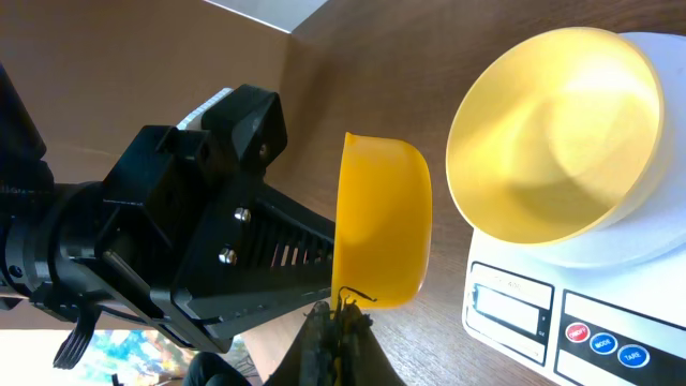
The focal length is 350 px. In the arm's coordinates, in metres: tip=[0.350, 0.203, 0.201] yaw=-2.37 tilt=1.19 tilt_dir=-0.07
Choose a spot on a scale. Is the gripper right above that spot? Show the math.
Scale: pixel (575, 306)
Where the gripper would land: (641, 320)
Error right in the picture ~ -0.033 m
Error up in the picture ~ 0.008 m
Picture right, in the arm's axes = (cos(yaw), sin(yaw)) = (cos(-2.37), sin(-2.37)) = (-0.717, -0.697)
Picture up, in the arm's axes = (-sin(yaw), cos(yaw)) = (0.697, -0.717)
Move = error right * picture right + error up * picture up = -0.033 * (-0.717, -0.697) + 0.008 * (0.697, -0.717) = (0.029, 0.017) m
New position = tip + move = (0.350, 0.203) + (0.029, 0.017) = (0.379, 0.220) m
Distance to move = sqrt(0.029**2 + 0.017**2) = 0.034 m
Lined up (within 0.02 m)? 0.034 >= 0.02, so no
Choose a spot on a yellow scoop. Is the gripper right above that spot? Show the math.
Yellow scoop: pixel (382, 242)
Where the gripper would land: (641, 320)
Error right in the picture ~ -0.006 m
Error up in the picture ~ 0.025 m
Picture right, in the arm's axes = (cos(yaw), sin(yaw)) = (cos(-2.37), sin(-2.37)) = (-0.717, -0.697)
Picture up, in the arm's axes = (-sin(yaw), cos(yaw)) = (0.697, -0.717)
Move = error right * picture right + error up * picture up = -0.006 * (-0.717, -0.697) + 0.025 * (0.697, -0.717) = (0.022, -0.014) m
New position = tip + move = (0.350, 0.203) + (0.022, -0.014) = (0.372, 0.189) m
Distance to move = sqrt(0.022**2 + (-0.014)**2) = 0.026 m
Lined up (within 0.02 m)? 0.026 >= 0.02, so no
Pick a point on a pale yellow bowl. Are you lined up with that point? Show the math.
Pale yellow bowl: pixel (558, 140)
Where the gripper would land: (641, 320)
Error right in the picture ~ -0.011 m
Error up in the picture ~ 0.108 m
Picture right, in the arm's axes = (cos(yaw), sin(yaw)) = (cos(-2.37), sin(-2.37)) = (-0.717, -0.697)
Picture up, in the arm's axes = (-sin(yaw), cos(yaw)) = (0.697, -0.717)
Move = error right * picture right + error up * picture up = -0.011 * (-0.717, -0.697) + 0.108 * (0.697, -0.717) = (0.083, -0.070) m
New position = tip + move = (0.350, 0.203) + (0.083, -0.070) = (0.433, 0.133) m
Distance to move = sqrt(0.083**2 + (-0.070)**2) = 0.109 m
Lined up (within 0.02 m)? 0.109 >= 0.02, so no
